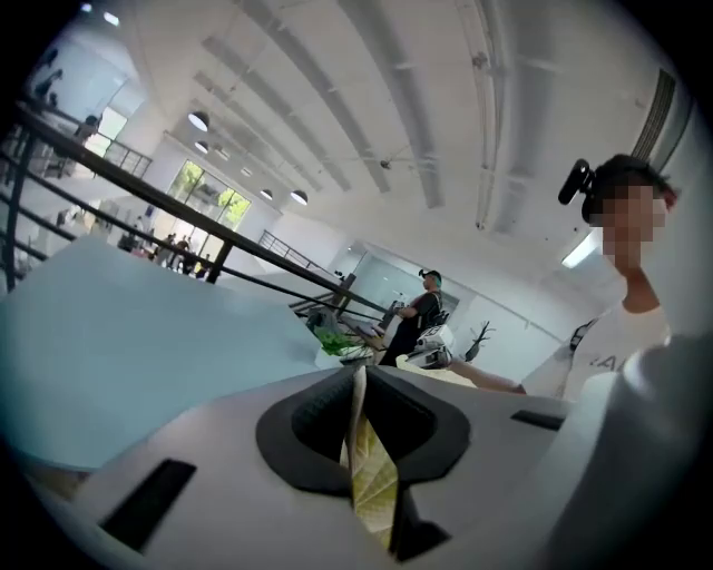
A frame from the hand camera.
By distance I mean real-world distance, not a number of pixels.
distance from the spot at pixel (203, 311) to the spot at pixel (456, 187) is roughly 3.765 m
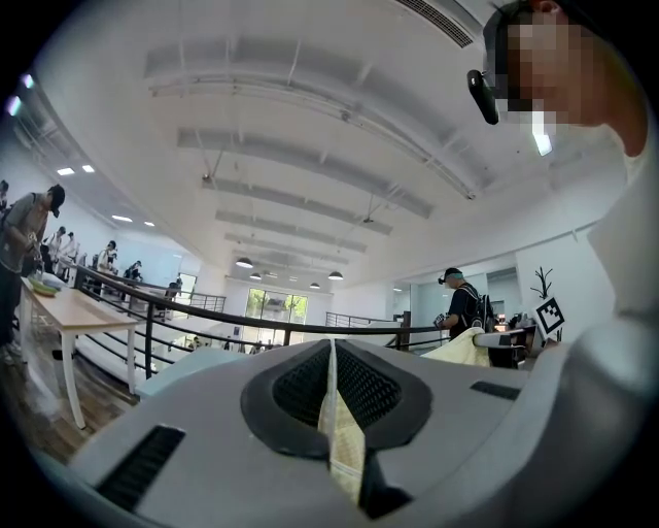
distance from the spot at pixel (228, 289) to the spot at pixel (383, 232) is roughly 6.460 m
